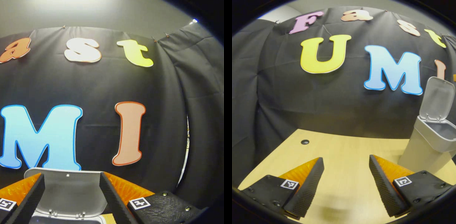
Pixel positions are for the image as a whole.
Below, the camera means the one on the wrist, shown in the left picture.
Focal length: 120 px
Which is further into the scene, the spot at (97, 147) or the spot at (144, 87)?
It's the spot at (144, 87).
If you measured from the camera, would the spot at (149, 56) or the spot at (37, 73) be closer?
Going with the spot at (37, 73).
Taking the spot at (125, 161) as the closer one, how much farther is the spot at (159, 144)?
Depth difference is 67 mm.
If you stretched a string from the spot at (97, 147) straight to the spot at (144, 184), how long would it be?
approx 342 mm
Estimate how far from the lens the spot at (144, 184) is.
The spot at (144, 184) sits about 469 mm away.
